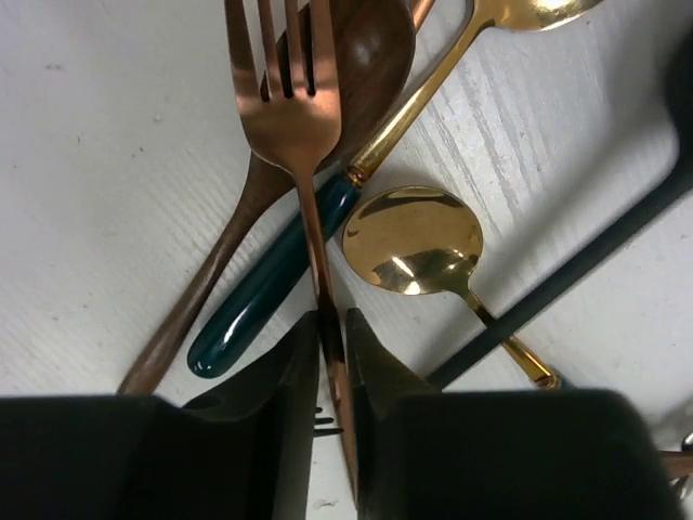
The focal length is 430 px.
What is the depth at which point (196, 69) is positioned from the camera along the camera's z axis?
11.7 cm

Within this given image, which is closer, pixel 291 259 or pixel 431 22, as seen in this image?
pixel 431 22

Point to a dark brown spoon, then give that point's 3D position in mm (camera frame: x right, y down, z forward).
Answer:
[357, 54], at (2, -51, 105)

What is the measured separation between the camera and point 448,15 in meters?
0.112

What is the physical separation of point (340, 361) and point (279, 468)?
0.238 feet

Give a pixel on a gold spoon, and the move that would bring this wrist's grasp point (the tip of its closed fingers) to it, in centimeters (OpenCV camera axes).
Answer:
[417,244], offset (2.6, -2.5, -2.0)

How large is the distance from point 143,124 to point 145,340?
76 millimetres

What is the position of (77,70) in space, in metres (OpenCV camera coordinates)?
(-0.074, -0.053, 0.116)

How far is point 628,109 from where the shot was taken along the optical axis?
12.4 centimetres

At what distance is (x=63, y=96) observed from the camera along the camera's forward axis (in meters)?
0.119

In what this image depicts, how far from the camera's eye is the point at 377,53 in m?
0.105

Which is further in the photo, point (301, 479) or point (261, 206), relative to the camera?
point (261, 206)

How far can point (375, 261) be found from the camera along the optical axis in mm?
132

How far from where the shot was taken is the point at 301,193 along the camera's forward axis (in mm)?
118

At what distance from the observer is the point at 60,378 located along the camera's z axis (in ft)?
0.526

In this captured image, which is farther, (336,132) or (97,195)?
(97,195)

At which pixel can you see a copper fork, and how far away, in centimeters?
(299,113), 10.8 centimeters

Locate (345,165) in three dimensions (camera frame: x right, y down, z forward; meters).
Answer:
(-0.001, -0.028, 0.124)

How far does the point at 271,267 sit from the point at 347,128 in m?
0.049

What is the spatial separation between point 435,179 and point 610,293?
7.7 cm

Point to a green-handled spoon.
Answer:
(271, 276)
